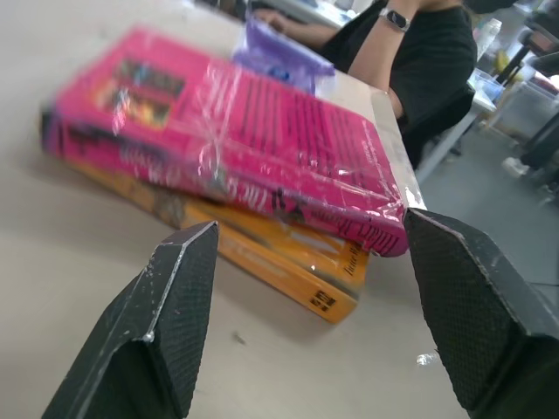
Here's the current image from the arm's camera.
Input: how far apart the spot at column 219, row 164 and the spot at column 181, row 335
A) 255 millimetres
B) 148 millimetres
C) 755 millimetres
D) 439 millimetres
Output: B
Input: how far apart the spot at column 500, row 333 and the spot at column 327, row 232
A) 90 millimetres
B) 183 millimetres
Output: B
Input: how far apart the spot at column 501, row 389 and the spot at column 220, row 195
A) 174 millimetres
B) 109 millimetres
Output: A
